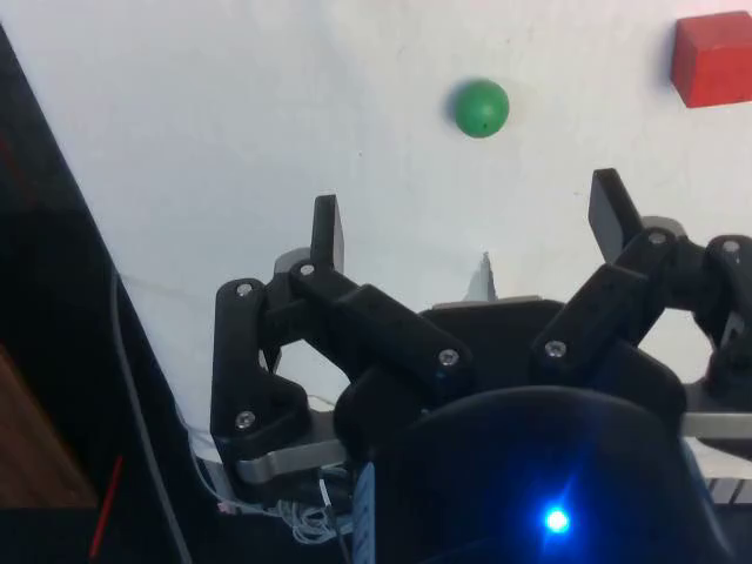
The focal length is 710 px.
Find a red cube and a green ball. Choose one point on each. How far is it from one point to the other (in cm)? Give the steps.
Red cube: at (714, 61), depth: about 50.9 cm
Green ball: at (481, 108), depth: about 55.1 cm
Gap in the image plane: about 16.0 cm
Depth gap = 55.1 - 50.9 = 4.2 cm
Total distance = sqrt(gap in the image plane^2 + depth gap^2) = sqrt(16.0^2 + 4.2^2) = 16.5 cm
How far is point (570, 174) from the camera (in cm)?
63.5
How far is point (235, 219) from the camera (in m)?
0.68
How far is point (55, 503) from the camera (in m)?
1.12
